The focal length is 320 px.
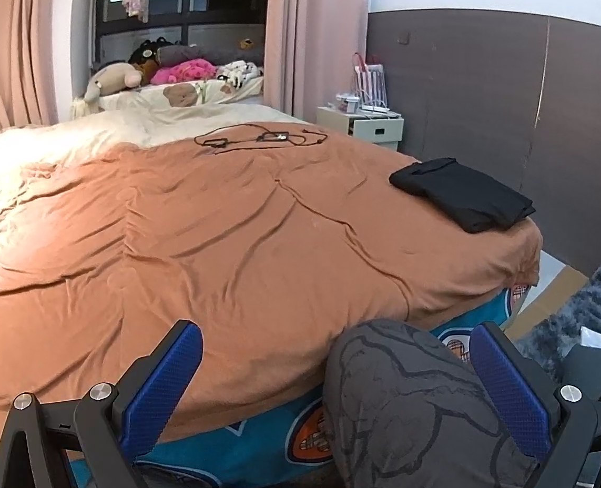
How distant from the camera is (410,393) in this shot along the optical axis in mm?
248

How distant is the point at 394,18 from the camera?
1.612 metres

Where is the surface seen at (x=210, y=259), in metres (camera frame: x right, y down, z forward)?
(-0.140, 0.025, 0.492)

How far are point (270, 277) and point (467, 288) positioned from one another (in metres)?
0.308

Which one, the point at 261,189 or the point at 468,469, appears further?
the point at 261,189

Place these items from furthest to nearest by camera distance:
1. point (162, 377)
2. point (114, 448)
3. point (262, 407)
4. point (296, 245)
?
point (296, 245)
point (262, 407)
point (162, 377)
point (114, 448)

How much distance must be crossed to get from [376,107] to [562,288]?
1453 millimetres

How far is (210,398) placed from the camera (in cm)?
30.8

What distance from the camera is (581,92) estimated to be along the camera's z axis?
853 millimetres

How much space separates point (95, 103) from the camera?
1.390m

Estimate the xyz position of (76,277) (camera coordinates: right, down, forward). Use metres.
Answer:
(-0.369, 0.059, 0.441)

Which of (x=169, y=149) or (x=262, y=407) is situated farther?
(x=169, y=149)

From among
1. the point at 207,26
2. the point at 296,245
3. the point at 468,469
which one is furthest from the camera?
the point at 207,26

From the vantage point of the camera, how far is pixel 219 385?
315 millimetres

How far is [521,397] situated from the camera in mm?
69

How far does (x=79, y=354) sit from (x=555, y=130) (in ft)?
5.485

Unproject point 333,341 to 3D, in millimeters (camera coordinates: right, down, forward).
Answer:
(37, 113, 364)

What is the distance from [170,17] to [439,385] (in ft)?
9.036

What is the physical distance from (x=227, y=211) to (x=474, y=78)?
1432mm

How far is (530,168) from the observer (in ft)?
3.937

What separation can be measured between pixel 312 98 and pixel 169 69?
0.919 meters

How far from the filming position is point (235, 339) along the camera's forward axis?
36.3cm

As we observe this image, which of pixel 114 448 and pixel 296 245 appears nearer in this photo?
pixel 114 448
